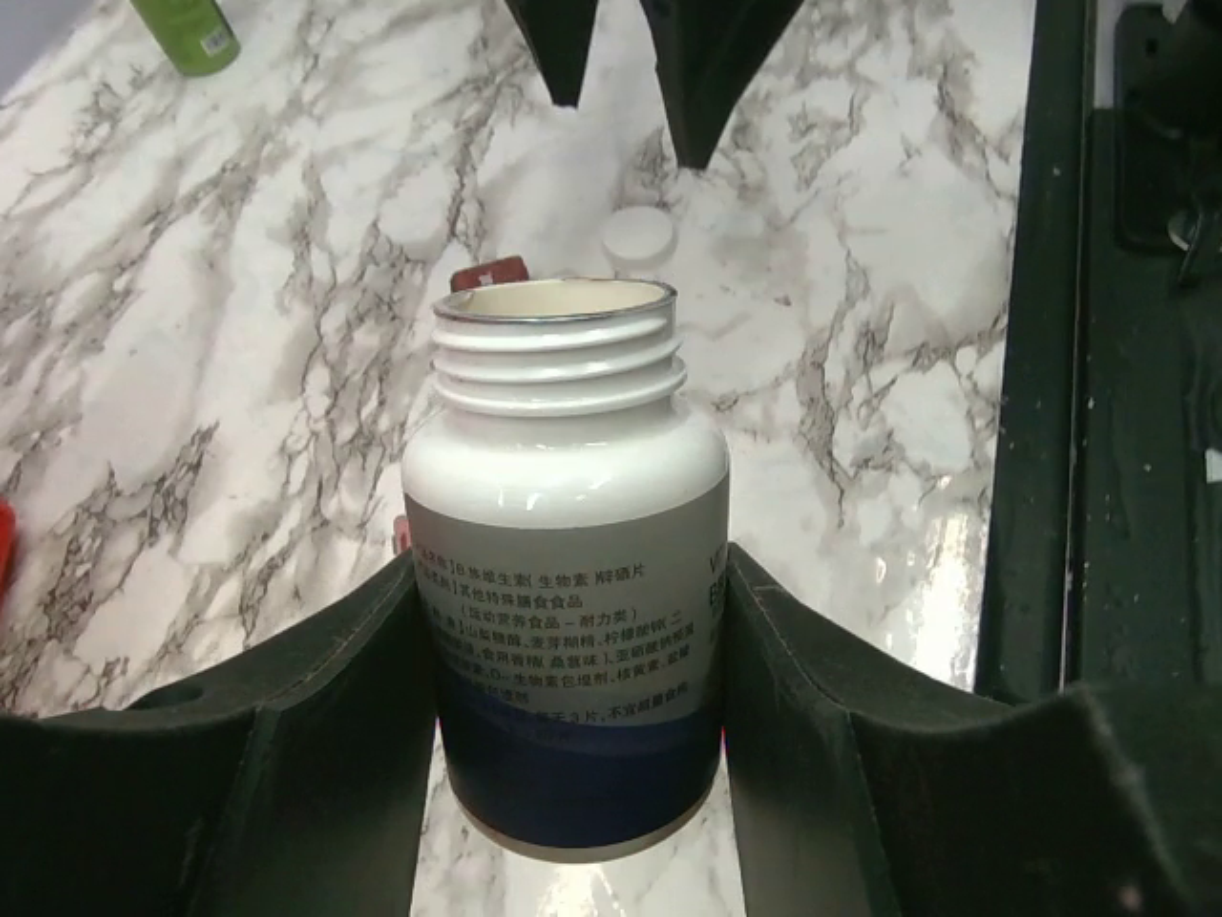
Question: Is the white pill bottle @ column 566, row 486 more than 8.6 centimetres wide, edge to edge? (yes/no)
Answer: no

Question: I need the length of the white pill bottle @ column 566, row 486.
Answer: 9.0 centimetres

